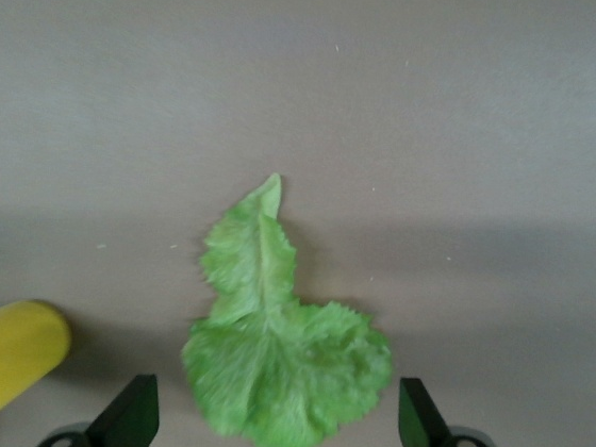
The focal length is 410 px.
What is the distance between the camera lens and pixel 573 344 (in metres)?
0.251

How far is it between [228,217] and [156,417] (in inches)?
4.63

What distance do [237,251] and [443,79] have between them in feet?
0.500

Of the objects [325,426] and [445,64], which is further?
[325,426]

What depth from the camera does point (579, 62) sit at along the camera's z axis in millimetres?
231

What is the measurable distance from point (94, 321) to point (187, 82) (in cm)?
15.5

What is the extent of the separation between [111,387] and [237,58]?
8.49 inches

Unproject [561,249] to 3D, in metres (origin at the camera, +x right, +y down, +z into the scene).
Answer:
(0.160, 0.016, 0.244)

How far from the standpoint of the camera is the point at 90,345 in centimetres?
25.5

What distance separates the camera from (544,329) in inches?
9.84

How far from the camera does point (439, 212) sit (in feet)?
0.793

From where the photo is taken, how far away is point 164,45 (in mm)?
232

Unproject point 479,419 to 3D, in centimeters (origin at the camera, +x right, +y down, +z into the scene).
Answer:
(11.8, 12.7, 25.8)

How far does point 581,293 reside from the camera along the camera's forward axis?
24.7cm

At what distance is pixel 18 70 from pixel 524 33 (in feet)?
0.931

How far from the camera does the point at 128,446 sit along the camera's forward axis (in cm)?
12.5

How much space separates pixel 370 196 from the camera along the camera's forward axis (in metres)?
0.241

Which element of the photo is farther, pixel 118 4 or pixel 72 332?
pixel 72 332

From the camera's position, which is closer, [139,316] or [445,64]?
[445,64]

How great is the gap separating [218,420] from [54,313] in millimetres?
118

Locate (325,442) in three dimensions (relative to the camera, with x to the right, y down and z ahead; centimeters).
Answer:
(1.8, 14.2, 26.2)
